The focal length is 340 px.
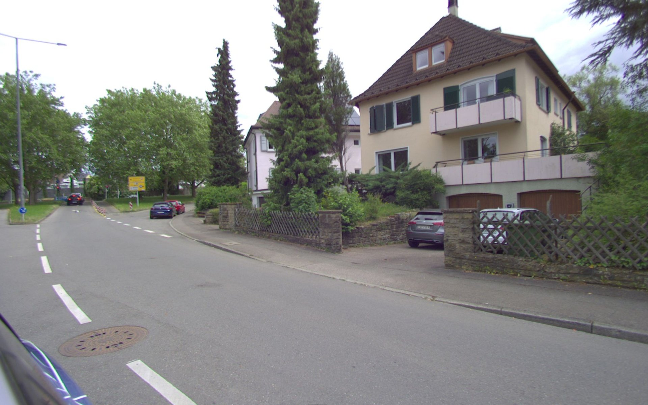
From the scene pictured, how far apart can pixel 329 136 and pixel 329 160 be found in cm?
104

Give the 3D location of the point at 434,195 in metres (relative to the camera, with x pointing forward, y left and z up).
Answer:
(16.99, -5.84, 0.28)

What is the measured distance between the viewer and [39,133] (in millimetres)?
45801

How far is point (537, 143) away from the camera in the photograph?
16821mm

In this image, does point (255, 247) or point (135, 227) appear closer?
point (255, 247)

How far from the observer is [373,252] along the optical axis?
10.4 m

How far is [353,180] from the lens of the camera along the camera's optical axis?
19418 millimetres

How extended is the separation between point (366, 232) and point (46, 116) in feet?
178

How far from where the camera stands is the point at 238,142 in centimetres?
3312

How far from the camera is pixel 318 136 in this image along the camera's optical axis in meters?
13.7

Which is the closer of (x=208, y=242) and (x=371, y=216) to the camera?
(x=208, y=242)

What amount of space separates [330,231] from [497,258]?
474cm

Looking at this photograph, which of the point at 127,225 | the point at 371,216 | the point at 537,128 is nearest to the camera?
the point at 371,216

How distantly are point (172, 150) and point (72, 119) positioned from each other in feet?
54.0

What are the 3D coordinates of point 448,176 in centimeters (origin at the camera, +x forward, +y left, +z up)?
(1636, -628, 117)

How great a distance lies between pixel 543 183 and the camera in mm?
13726

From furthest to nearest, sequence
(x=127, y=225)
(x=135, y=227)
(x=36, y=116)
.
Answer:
(x=36, y=116) → (x=127, y=225) → (x=135, y=227)

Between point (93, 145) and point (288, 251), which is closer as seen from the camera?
point (288, 251)

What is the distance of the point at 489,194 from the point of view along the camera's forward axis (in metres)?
15.5

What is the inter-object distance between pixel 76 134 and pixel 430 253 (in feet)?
216

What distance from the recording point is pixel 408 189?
1643 cm

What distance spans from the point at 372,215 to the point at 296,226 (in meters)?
3.52

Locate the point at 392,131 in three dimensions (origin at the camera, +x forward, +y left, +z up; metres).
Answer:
(20.31, -4.45, 4.09)
